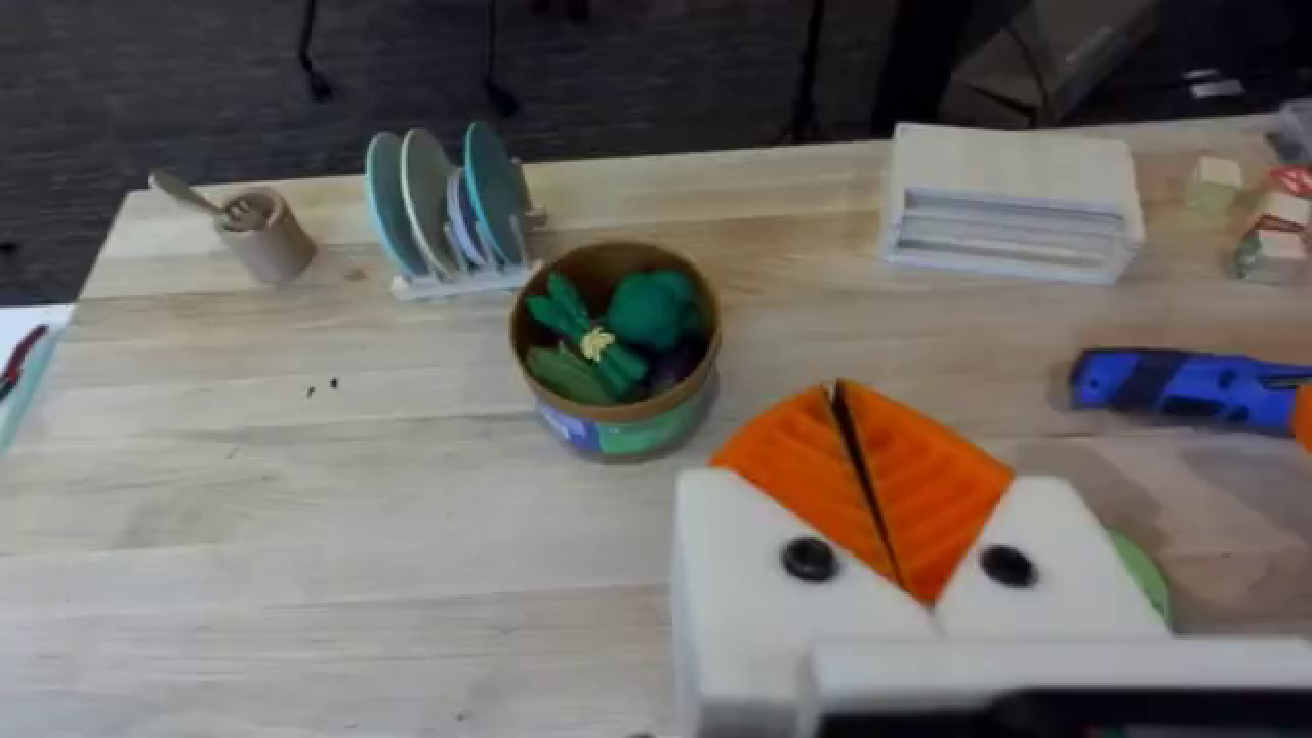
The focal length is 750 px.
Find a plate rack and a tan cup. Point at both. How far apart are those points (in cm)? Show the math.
Plate rack: pixel (441, 206), depth ≈ 58.7 cm
Tan cup: pixel (263, 230), depth ≈ 60.8 cm
Difference in the image plane ≈ 15.2 cm
Depth difference = 60.8 − 58.7 = 2.1 cm
Straight-line distance = √(difference in the image plane² + depth difference²) = √(15.2² + 2.1²) = 15.3 cm
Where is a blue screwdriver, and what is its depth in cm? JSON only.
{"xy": [1187, 384], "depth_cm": 50.9}
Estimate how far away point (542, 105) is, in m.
2.09
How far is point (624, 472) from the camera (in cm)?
53.8
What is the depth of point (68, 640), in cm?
49.8
